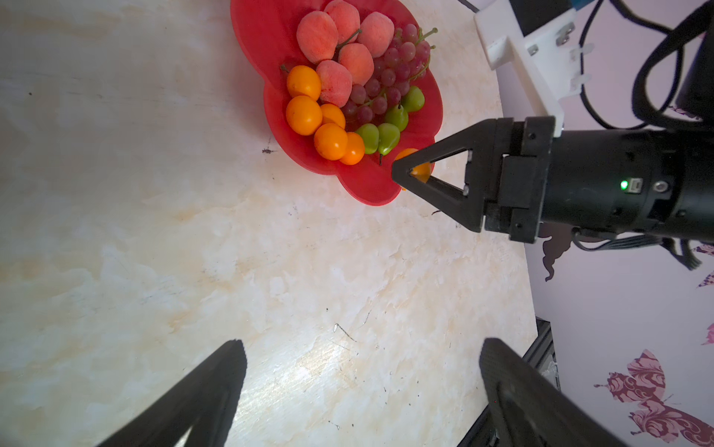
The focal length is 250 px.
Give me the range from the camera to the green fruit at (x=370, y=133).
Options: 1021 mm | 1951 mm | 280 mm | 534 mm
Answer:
280 mm
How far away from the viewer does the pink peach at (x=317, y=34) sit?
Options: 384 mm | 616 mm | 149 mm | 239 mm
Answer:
239 mm
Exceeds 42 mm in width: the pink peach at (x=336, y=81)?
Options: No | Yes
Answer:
No
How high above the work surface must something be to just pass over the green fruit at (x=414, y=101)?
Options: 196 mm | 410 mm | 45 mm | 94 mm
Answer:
45 mm
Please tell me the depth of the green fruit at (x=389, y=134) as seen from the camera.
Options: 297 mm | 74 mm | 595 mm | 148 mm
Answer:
297 mm
